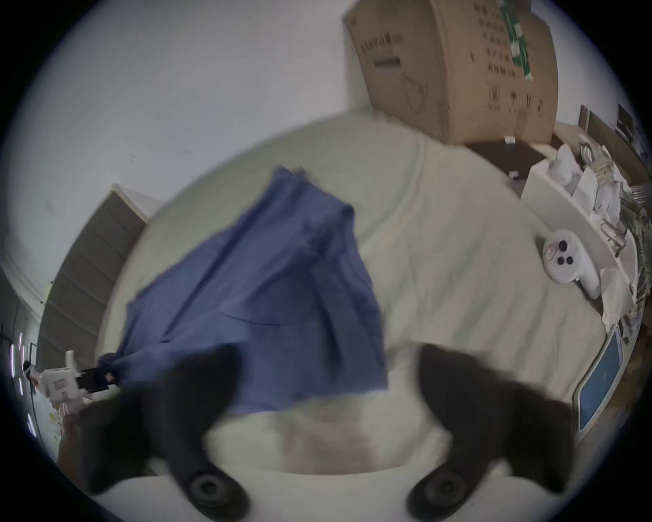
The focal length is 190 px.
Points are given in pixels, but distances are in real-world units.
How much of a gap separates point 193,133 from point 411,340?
1140mm

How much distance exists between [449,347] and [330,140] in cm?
58.8

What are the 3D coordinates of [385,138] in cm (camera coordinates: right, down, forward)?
(15.8, -32.4, 42.5)

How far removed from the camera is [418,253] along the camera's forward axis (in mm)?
214

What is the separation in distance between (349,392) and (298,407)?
0.055 meters

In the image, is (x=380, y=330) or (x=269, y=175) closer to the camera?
(x=380, y=330)

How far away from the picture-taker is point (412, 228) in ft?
0.779

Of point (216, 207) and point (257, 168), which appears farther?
point (257, 168)

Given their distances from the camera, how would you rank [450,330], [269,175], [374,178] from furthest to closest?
[269,175] → [374,178] → [450,330]

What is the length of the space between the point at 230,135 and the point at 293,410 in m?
1.049

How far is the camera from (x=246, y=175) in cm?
55.2

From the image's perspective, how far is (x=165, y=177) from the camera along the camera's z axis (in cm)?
78.8

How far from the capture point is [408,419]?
0.402 ft

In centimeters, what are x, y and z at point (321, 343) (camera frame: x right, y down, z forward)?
(-0.5, 8.2, 18.2)

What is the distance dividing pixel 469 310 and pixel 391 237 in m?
0.131

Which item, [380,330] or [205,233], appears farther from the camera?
[205,233]

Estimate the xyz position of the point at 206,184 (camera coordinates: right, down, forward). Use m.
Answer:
(-0.527, -0.340, 0.704)

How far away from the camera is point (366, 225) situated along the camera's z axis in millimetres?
263

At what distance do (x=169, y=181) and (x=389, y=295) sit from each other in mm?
1260

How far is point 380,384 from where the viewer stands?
0.145 meters

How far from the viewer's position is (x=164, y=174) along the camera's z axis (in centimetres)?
77.1

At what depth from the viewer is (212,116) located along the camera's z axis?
63.3 centimetres

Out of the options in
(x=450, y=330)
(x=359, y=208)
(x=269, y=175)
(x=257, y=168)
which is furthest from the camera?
(x=257, y=168)
